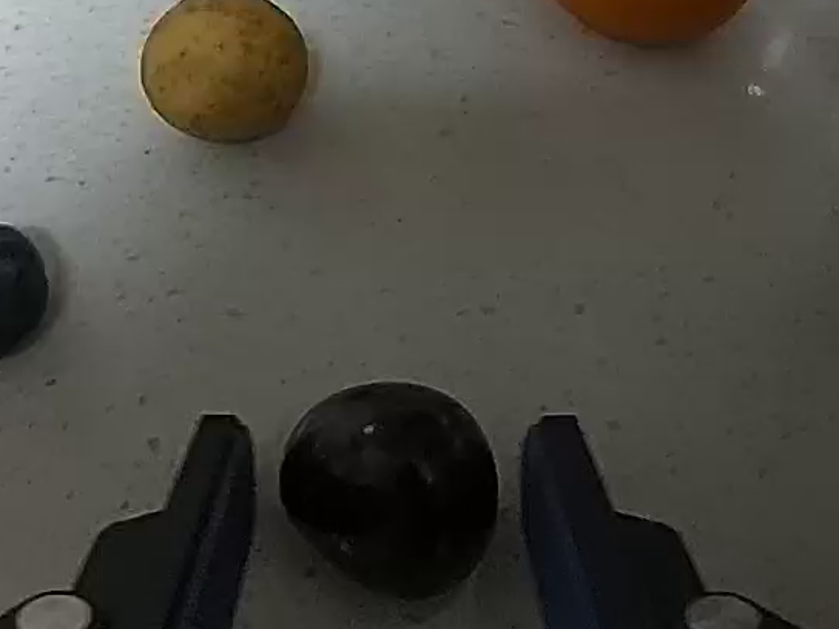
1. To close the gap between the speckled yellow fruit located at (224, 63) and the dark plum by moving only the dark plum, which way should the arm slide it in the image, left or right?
left
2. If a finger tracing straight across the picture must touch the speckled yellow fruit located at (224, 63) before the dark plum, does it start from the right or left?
left
